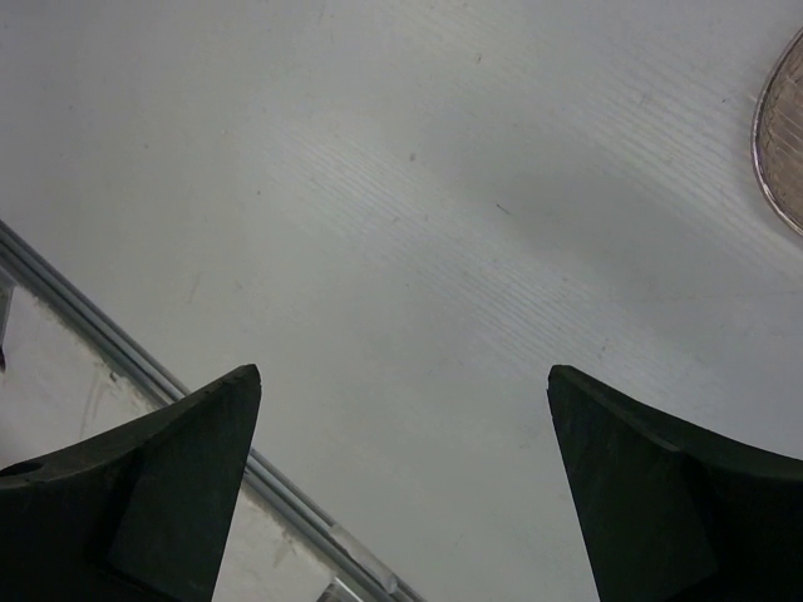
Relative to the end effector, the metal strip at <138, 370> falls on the left.
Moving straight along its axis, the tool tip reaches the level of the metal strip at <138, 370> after 0.165 metres.
